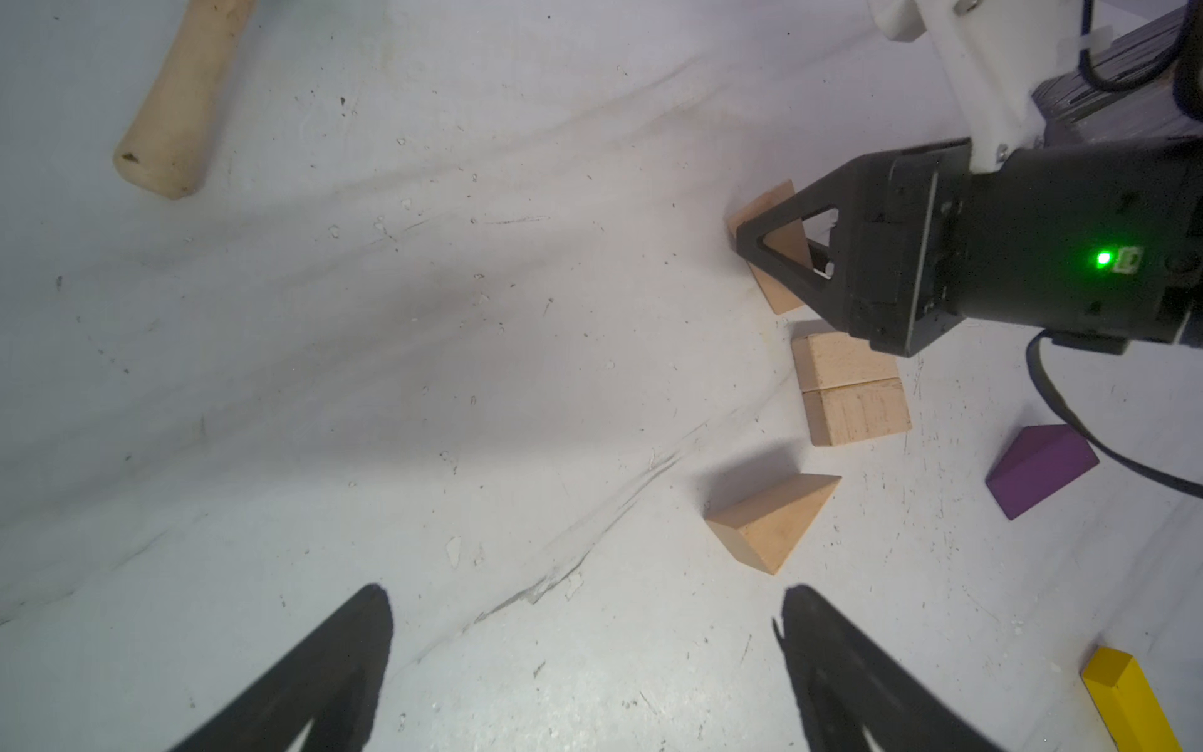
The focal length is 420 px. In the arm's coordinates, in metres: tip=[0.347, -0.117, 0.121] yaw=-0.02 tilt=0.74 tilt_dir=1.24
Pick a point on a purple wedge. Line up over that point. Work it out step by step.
Purple wedge: at (1039, 469)
Where the gripper would land: (531, 543)
Gap right in the image ~ 0.319 m
Gap up in the image ~ 0.031 m
Image right, in the arm's axes = (cos(yaw), sin(yaw)) = (cos(-0.02), sin(-0.02)) = (1.000, -0.020)
Image up, in the arm's axes = (-sin(yaw), cos(yaw)) = (0.020, 1.000)
Move = gap right * image right + gap up * image up = 0.319 * (1.000, -0.020) + 0.031 * (0.020, 1.000) = (0.320, 0.025) m
New position = tip + move = (0.347, -0.117) + (0.320, 0.025) = (0.667, -0.092) m
Length of the move = sqrt(0.320**2 + 0.025**2) = 0.321 m
Lined up before moving (within 0.02 m)? 0.321 >= 0.02, so no
